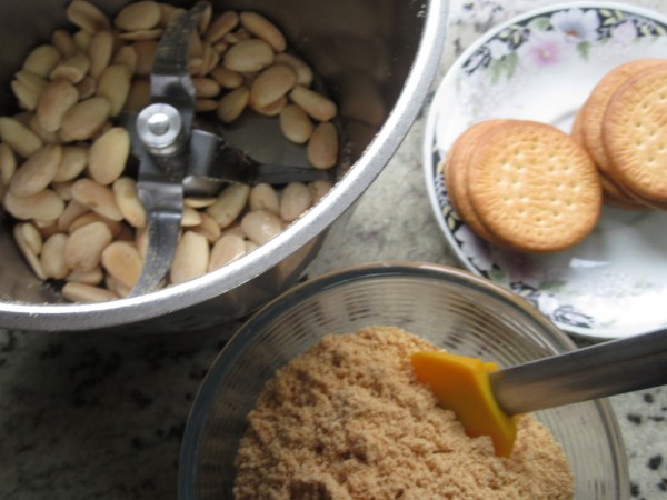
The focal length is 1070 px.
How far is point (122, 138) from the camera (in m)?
0.437
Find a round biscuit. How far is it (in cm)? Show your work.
Position in the image: (534, 187)
Endpoints: (481, 138), (587, 235)
Size in the image = sqrt((587 - 481)^2 + (235 - 138)^2) = 144 px
Physical size: about 5.9 cm
Distance from the camera = focal length * physical size / size in the image = 1070 * 5.9 / 144 = 43.8 cm
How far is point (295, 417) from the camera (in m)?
0.387
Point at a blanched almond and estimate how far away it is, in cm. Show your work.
Position in the image: (109, 156)
Endpoints: (98, 181), (121, 127)
Size in the image = sqrt((121 - 98)^2 + (181 - 127)^2) = 59 px
Physical size: about 2.4 cm
Distance from the camera = focal length * physical size / size in the image = 1070 * 2.4 / 59 = 43.5 cm
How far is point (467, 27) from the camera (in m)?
0.489
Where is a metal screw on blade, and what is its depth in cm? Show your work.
Position in the image: (160, 128)
Endpoints: (150, 105), (172, 152)
Size in the image = sqrt((172 - 150)^2 + (152 - 105)^2) = 52 px
Physical size: about 2.1 cm
Distance from the camera = focal length * physical size / size in the image = 1070 * 2.1 / 52 = 43.2 cm
